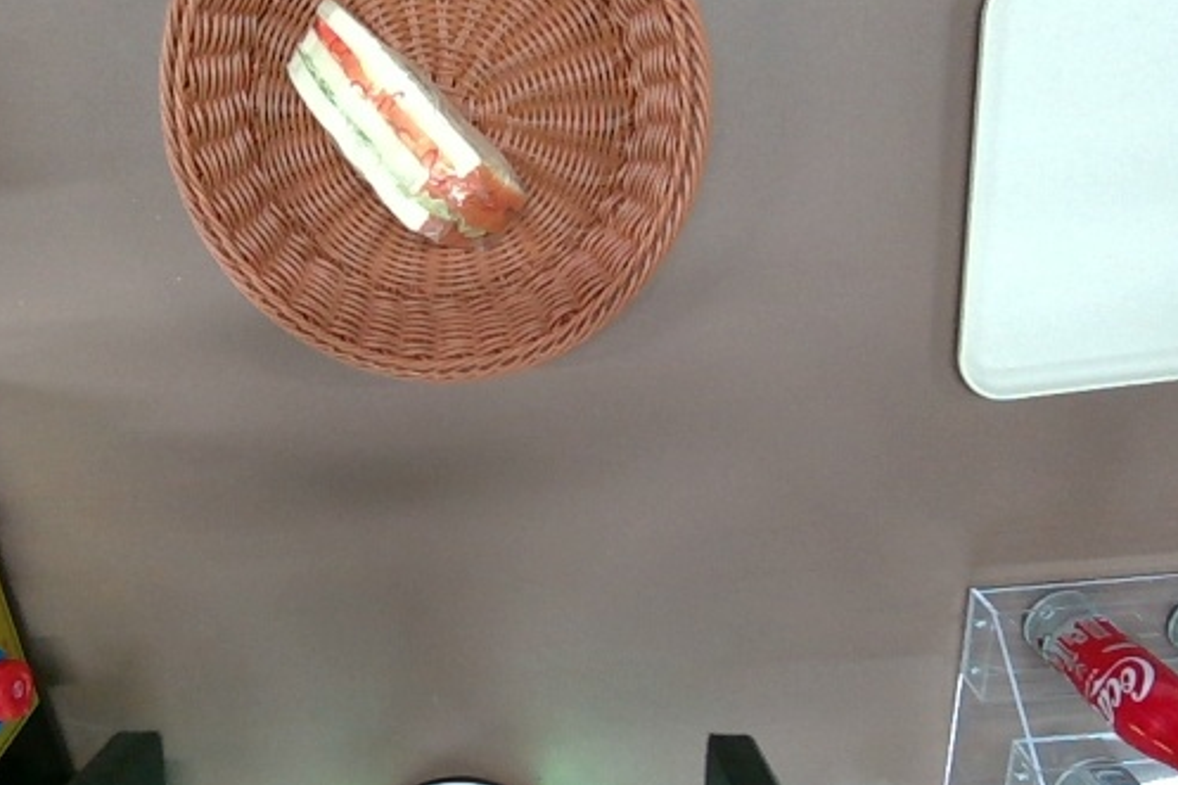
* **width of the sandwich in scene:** 5.5 cm
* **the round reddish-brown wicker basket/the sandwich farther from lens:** The round reddish-brown wicker basket
